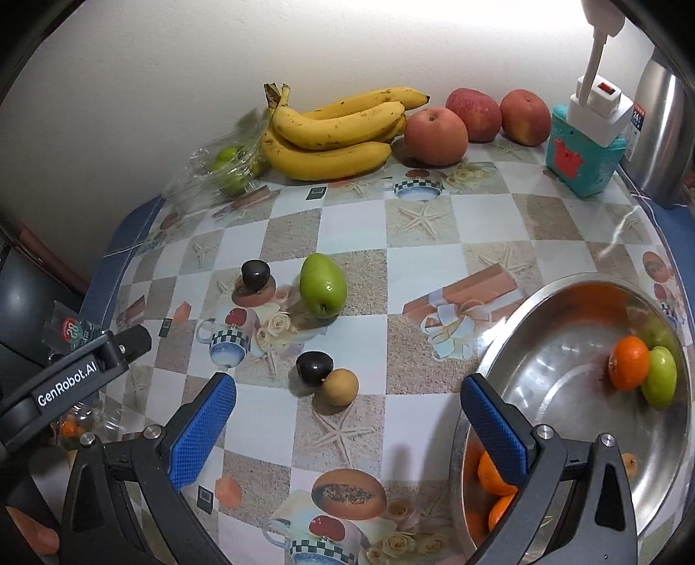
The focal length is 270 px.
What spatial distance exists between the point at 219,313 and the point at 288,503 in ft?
0.630

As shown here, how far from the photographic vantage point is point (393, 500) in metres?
0.140

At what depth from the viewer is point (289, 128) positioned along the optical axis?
0.871 ft

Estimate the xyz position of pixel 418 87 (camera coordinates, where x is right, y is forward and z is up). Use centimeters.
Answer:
(10.3, 28.2, 30.2)

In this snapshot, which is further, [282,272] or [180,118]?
[180,118]

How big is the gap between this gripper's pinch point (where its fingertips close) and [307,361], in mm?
59

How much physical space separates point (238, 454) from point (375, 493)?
0.115 metres

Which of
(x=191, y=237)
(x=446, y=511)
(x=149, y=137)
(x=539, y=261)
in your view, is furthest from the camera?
(x=149, y=137)

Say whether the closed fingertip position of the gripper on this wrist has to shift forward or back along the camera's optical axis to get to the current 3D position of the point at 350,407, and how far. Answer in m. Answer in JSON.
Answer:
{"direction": "forward", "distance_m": 0.051}

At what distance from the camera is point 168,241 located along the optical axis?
35.0cm

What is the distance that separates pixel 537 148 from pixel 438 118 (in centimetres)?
16.2

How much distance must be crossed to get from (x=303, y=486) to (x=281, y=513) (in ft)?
0.108

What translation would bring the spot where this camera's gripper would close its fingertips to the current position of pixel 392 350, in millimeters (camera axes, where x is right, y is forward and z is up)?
(33, 61, -1)

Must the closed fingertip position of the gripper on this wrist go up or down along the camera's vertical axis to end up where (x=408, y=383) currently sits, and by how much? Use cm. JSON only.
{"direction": "down", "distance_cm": 2.2}

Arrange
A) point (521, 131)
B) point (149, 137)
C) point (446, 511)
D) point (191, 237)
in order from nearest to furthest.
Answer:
1. point (446, 511)
2. point (521, 131)
3. point (191, 237)
4. point (149, 137)

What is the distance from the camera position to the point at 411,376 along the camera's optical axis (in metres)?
0.178

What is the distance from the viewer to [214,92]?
11.97 inches

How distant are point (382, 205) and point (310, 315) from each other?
130mm

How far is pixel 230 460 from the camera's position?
0.180 m

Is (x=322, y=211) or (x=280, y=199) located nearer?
(x=322, y=211)

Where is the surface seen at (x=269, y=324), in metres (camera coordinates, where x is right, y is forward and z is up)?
(-0.068, 0.230, -0.022)

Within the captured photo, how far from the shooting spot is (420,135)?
0.765ft

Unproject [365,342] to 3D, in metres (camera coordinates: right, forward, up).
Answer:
(0.014, 0.199, -0.033)

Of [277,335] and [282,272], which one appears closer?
[277,335]

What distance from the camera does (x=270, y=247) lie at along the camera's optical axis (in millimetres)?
271

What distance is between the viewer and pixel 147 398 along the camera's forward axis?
0.233 meters
